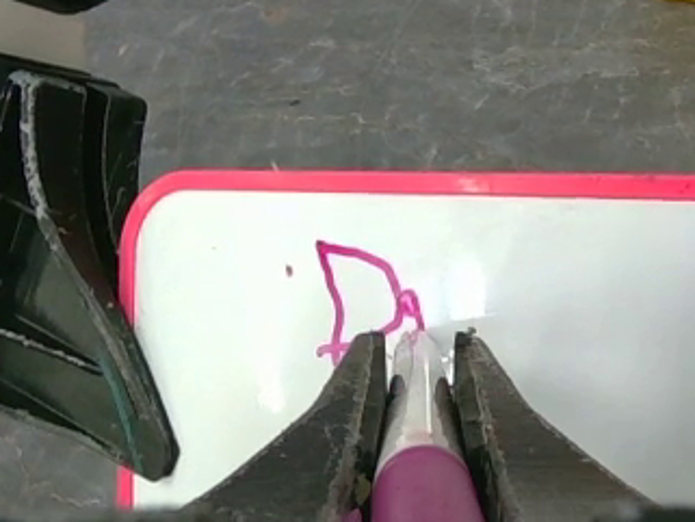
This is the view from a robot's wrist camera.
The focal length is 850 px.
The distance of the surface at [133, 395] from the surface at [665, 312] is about 15.6 centimetres.
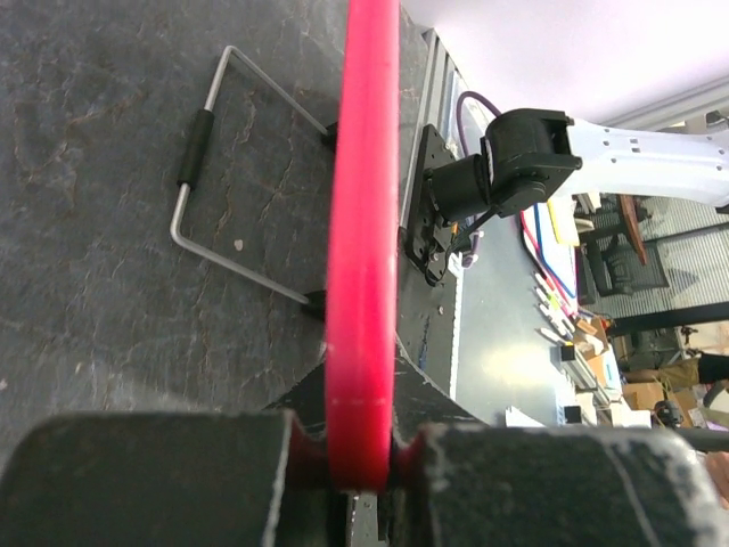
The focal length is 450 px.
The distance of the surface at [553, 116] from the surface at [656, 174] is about 11.3 centimetres.
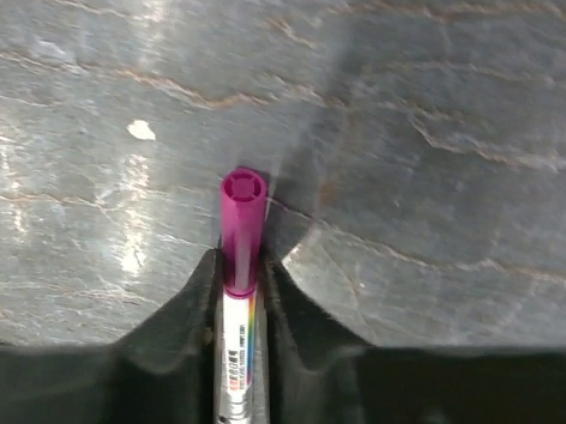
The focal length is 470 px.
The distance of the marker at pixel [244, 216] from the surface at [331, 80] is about 4.2 centimetres.
